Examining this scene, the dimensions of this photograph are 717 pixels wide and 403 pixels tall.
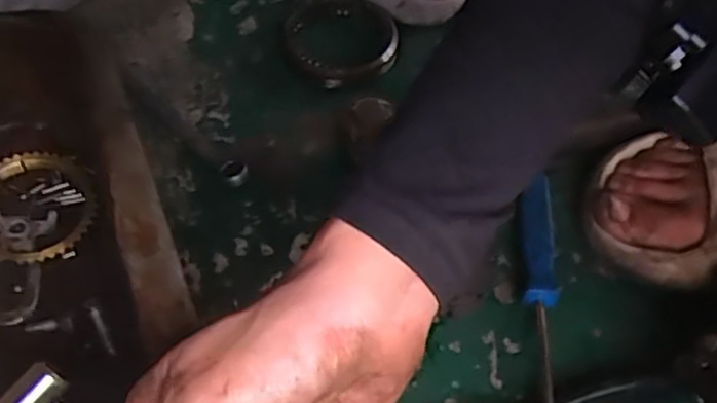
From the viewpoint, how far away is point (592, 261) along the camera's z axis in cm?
44.9

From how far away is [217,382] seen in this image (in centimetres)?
19.2

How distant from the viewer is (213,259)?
43.6cm

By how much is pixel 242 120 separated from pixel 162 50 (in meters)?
0.100

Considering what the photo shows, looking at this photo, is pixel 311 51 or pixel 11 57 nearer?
pixel 11 57

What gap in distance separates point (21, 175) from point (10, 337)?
10.5cm

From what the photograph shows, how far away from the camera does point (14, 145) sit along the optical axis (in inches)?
17.91

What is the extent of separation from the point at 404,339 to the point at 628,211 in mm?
257

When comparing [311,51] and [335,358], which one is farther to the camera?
[311,51]

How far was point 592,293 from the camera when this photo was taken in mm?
436

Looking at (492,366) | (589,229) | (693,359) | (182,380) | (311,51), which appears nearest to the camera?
(182,380)

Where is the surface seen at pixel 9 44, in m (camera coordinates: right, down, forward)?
(-0.213, -0.095, 0.408)

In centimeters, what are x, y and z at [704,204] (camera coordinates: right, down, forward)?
(20.6, 0.1, 42.0)

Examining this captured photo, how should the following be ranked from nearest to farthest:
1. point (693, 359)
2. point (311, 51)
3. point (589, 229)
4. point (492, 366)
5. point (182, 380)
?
point (182, 380), point (693, 359), point (492, 366), point (589, 229), point (311, 51)

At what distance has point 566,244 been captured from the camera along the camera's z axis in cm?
44.6

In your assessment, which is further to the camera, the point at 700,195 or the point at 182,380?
the point at 700,195

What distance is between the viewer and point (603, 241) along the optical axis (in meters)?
0.434

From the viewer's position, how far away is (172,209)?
17.94 inches

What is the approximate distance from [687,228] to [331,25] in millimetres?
306

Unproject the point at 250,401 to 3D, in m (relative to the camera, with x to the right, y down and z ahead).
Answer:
(-0.031, 0.057, 0.193)

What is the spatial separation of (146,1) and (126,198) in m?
0.291

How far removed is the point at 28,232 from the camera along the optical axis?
417mm

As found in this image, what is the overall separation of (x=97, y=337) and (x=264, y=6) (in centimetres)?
32.4
